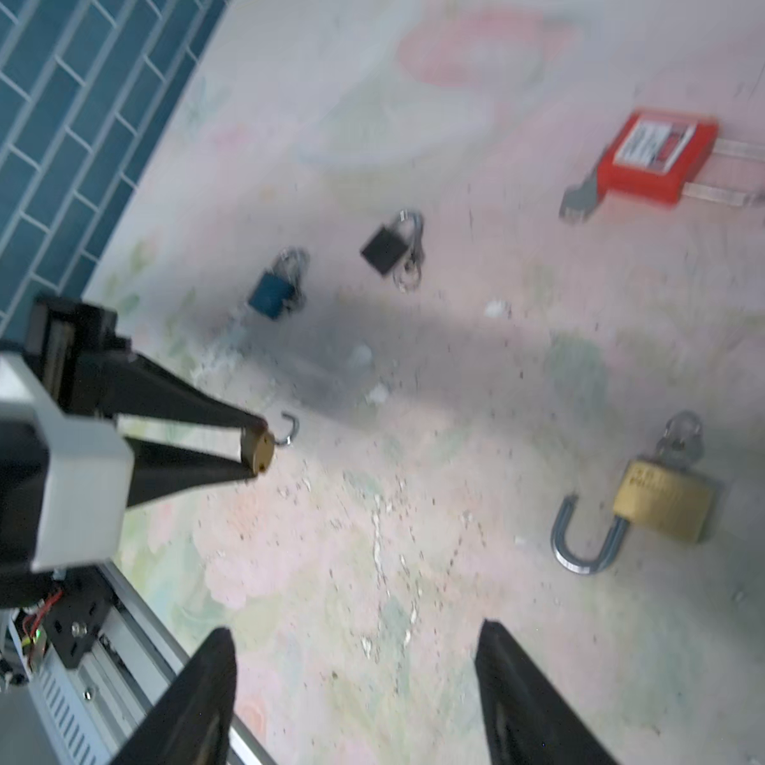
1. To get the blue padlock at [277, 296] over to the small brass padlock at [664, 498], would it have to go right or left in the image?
right
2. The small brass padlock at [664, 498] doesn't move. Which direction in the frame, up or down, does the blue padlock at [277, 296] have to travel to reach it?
down
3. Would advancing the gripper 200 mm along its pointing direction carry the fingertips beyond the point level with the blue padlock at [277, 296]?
No.
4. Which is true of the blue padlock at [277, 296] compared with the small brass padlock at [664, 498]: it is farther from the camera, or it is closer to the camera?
farther
